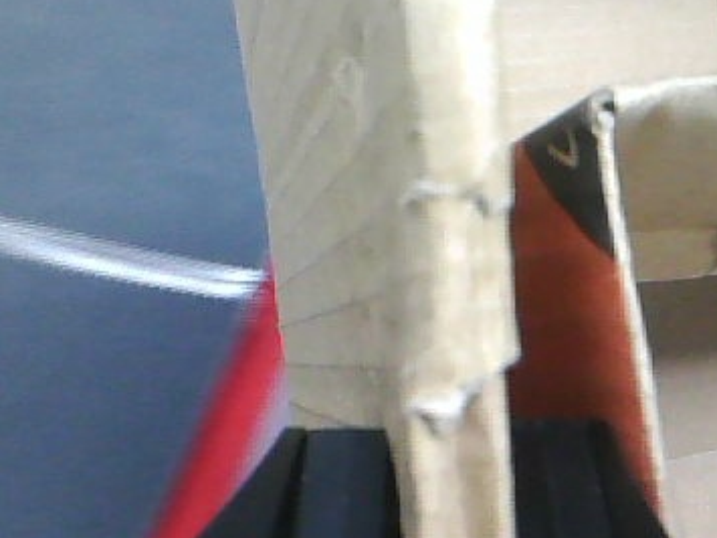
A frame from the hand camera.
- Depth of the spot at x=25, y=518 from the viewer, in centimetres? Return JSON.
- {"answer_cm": 51.9}
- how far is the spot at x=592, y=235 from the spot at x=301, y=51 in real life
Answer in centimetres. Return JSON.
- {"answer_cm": 4.7}
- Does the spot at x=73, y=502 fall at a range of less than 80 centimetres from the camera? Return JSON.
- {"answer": true}
